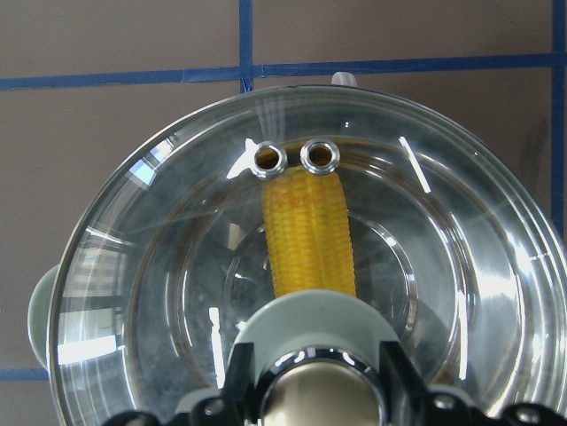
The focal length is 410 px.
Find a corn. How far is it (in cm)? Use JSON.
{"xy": [311, 232], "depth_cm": 22.9}
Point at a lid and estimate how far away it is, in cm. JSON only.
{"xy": [460, 266], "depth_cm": 25.7}
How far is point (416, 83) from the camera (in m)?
0.317
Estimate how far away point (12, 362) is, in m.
0.339
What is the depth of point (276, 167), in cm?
21.9
